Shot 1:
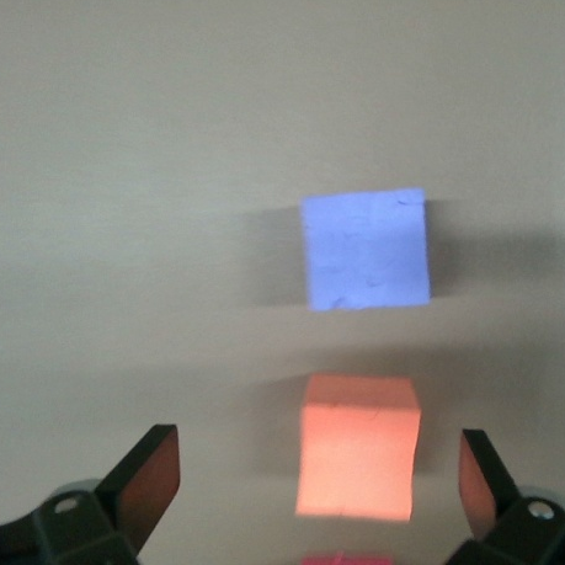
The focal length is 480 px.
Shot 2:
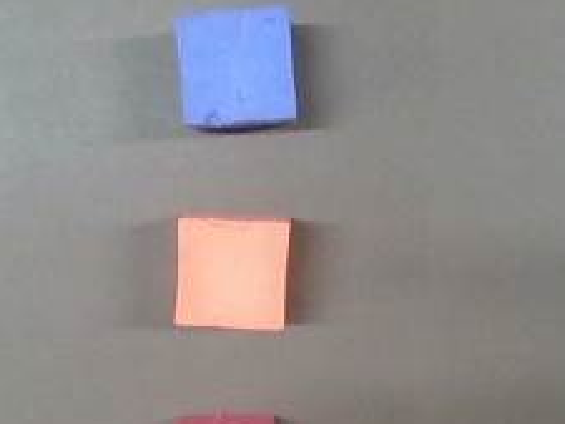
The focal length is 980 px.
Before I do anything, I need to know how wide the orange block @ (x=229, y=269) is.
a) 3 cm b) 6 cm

b) 6 cm

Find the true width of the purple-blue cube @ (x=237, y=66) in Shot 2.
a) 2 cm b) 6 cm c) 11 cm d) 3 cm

b) 6 cm

